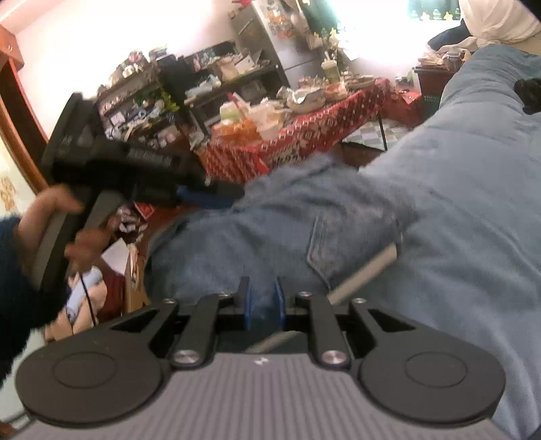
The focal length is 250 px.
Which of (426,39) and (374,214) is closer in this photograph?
(374,214)

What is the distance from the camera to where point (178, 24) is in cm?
204.7

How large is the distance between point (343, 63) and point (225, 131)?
1772 millimetres

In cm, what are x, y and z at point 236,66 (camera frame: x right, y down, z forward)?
(-26.2, -157.5, 213.9)

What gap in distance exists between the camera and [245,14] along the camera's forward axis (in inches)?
77.07

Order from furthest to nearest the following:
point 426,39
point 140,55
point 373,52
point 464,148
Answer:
point 140,55
point 373,52
point 426,39
point 464,148

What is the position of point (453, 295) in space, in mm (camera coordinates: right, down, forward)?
(196, 73, 194)

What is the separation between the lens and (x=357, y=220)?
0.20 metres

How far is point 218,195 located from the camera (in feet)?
0.68

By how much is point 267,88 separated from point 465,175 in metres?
2.49

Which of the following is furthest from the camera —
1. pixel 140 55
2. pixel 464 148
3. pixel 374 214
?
pixel 140 55

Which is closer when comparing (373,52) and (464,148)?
(464,148)

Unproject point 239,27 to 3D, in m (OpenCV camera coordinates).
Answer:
(-0.257, -2.219, 2.174)

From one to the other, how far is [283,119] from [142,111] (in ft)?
6.27

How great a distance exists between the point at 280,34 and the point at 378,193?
8.612ft

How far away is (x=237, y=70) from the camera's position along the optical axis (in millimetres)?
2157

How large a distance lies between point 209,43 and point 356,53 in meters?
1.62

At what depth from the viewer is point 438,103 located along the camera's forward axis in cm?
125.5

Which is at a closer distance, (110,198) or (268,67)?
(110,198)

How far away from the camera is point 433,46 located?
1118 mm

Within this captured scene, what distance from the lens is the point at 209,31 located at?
2201 millimetres

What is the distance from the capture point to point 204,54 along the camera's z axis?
7.394ft

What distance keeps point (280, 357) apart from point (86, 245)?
0.597 ft
